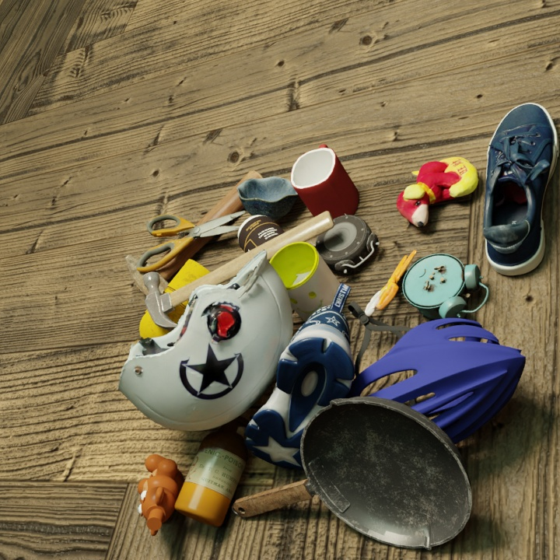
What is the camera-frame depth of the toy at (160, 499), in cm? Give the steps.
Opposite edges: (174, 461), (150, 534)
Actual size parallel to the image plane ~ 10.4 cm
Size in the image = sqrt((174 - 150)**2 + (534 - 461)**2) = 77 px
Focal length ~ 710 px
Distance = focal length * actual size / size in the image = 710 * 10.4 / 77 = 95.9 cm
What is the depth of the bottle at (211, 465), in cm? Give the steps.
Opposite edges: (239, 417), (196, 520)
Actual size parallel to the image plane ~ 15.2 cm
Size in the image = sqrt((239 - 196)**2 + (520 - 417)**2) = 112 px
Distance = focal length * actual size / size in the image = 710 * 15.2 / 112 = 96.4 cm
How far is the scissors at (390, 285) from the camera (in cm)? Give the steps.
Opposite edges: (416, 252), (367, 316)
Actual size parallel to the image plane ~ 11.6 cm
Size in the image = sqrt((416 - 367)**2 + (316 - 252)**2) = 81 px
Distance = focal length * actual size / size in the image = 710 * 11.6 / 81 = 101.7 cm
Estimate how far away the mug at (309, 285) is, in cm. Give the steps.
Opposite edges: (288, 244), (327, 306)
Actual size parallel to the image plane ~ 10.8 cm
Size in the image = sqrt((327 - 288)**2 + (306 - 244)**2) = 73 px
Distance = focal length * actual size / size in the image = 710 * 10.8 / 73 = 105.0 cm
